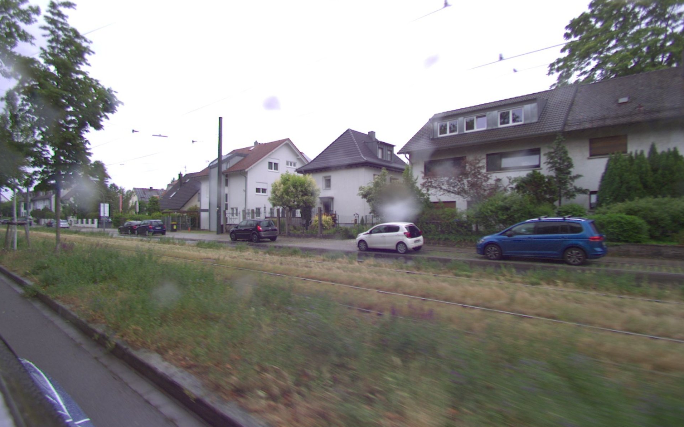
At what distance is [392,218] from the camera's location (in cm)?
2188

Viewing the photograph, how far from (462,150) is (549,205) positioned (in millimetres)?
7505

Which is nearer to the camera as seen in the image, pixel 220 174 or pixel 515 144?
pixel 515 144

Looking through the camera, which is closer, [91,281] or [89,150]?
[91,281]

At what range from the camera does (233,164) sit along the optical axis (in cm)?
4344

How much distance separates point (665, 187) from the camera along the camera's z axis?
15.9 meters

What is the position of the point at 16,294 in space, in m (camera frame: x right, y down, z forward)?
(-6.42, 1.56, 6.94)

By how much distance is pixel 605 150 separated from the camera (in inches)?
771

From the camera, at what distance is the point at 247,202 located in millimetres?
40573

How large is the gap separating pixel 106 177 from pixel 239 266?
5.22 m

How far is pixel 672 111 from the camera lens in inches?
693

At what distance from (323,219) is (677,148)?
21340 mm

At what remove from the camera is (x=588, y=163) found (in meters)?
20.0

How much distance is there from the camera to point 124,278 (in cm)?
814

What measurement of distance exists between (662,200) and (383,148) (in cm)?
2512

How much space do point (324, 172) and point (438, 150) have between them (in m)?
14.8

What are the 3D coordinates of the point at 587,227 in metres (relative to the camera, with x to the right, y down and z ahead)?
(8.57, 0.48, 12.65)

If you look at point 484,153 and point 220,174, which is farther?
point 220,174

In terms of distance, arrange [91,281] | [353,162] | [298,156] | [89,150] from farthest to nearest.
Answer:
1. [298,156]
2. [353,162]
3. [89,150]
4. [91,281]

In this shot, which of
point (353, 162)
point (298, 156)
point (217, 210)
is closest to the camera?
point (353, 162)

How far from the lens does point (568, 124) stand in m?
20.6

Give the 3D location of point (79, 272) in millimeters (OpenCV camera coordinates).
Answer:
(-5986, 1304, 8036)

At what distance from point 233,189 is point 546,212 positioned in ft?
112
